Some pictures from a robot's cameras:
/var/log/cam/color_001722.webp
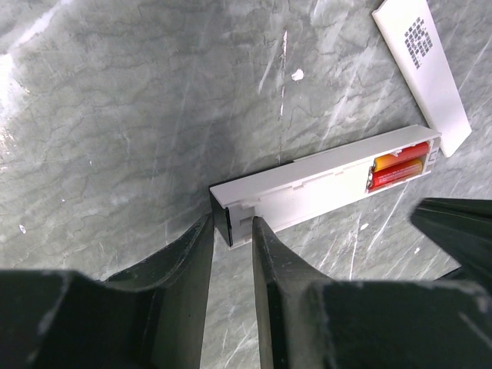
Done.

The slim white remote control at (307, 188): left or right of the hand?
right

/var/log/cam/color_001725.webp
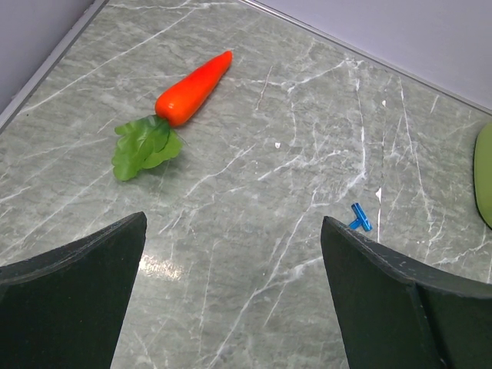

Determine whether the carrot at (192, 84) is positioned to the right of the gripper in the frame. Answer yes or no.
no

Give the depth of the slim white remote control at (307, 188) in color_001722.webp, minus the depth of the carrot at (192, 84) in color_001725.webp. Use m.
-0.254 metres

